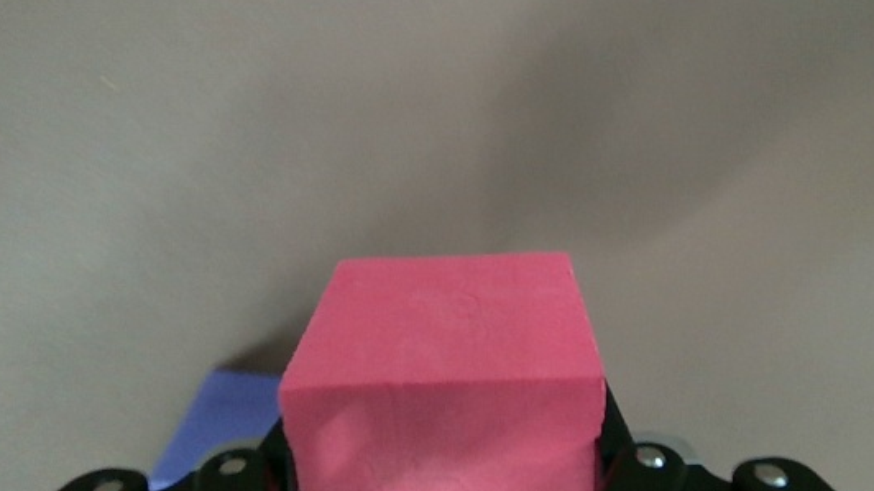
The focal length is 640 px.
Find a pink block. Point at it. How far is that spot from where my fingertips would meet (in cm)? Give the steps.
Where the fingertips would meet: pixel (456, 394), depth ≈ 16.4 cm
Pink block: pixel (441, 391), depth ≈ 11.5 cm
Ahead = object depth - fingertip depth = 11.5 - 16.4 = -4.9 cm
Right of the fingertips ≈ 0.0 cm
Down from the fingertips ≈ -1.8 cm
Distance = √(ahead² + right² + down²) = √((-4.9)² + 0.0² + (-1.8)²) = 5.2 cm
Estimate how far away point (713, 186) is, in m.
0.25
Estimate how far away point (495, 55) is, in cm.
23.0
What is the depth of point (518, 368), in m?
0.12
